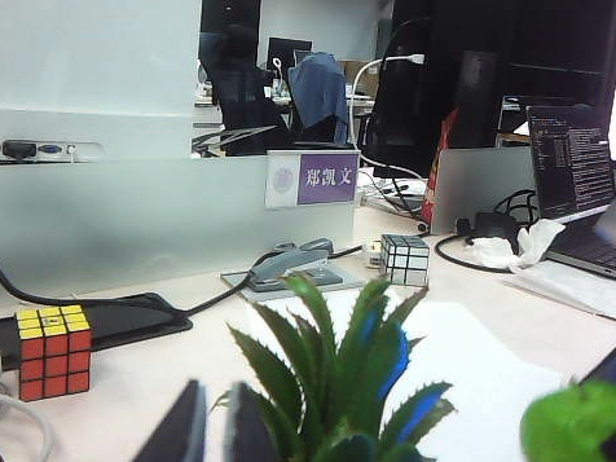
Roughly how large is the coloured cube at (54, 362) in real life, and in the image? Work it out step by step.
True size ≈ 7.6 cm
Edges: (52, 306), (56, 394)
Size in the image = sqrt((56 - 52)^2 + (394 - 306)^2) = 88 px
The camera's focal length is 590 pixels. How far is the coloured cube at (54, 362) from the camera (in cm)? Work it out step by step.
Distance from the camera = focal length * true size / size in the image = 590 * 7.6 / 88 = 51.0 cm
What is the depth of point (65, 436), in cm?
45.6
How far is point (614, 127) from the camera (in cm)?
127.7
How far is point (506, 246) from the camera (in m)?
0.96
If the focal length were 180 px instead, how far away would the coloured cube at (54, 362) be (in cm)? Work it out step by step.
Distance from the camera = focal length * true size / size in the image = 180 * 7.6 / 88 = 15.5 cm
